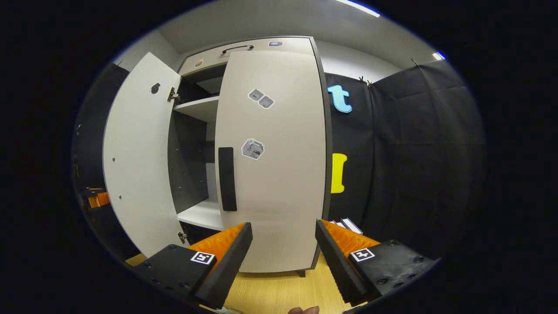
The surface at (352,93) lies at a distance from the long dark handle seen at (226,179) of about 117.7 cm.
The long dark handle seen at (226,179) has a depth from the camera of 27.4 cm.
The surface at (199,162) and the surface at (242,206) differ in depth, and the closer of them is the surface at (242,206).
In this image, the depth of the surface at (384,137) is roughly 82.1 cm.
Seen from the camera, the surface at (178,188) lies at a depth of 41.5 cm.
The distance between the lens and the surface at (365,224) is 90.0 cm.
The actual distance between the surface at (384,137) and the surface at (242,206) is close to 106.0 cm.
